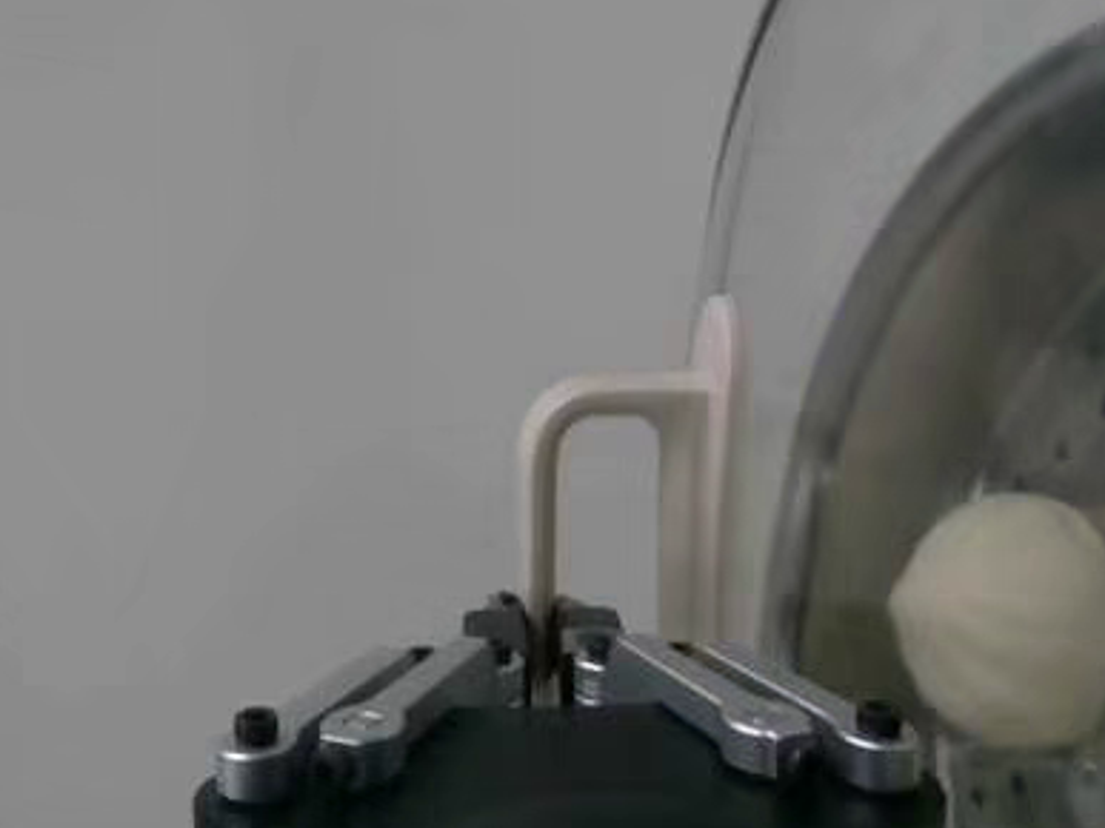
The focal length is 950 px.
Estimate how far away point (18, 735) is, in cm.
52.3
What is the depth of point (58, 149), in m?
0.502
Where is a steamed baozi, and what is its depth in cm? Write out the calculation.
Position in the image: (1009, 618)
Endpoints: (1007, 492), (1007, 749)
Span in the image = 749 − 492 = 257 px
Real span ≈ 7.7 cm
Distance from the camera = focal length × real span ÷ span in the image = 950 × 7.7 ÷ 257 = 28.5 cm
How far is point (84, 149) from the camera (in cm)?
50.3
